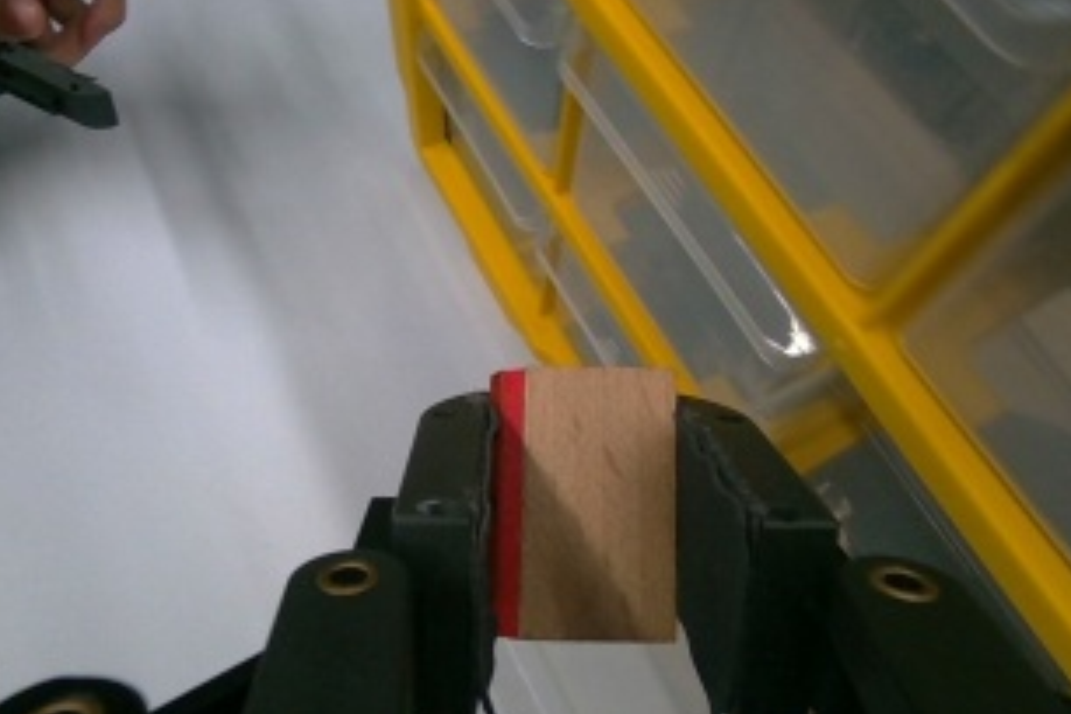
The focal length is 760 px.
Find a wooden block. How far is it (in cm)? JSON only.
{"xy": [582, 456], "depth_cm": 8.1}
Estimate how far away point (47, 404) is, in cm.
38.4
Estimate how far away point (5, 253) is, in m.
0.42
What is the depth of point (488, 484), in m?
0.08
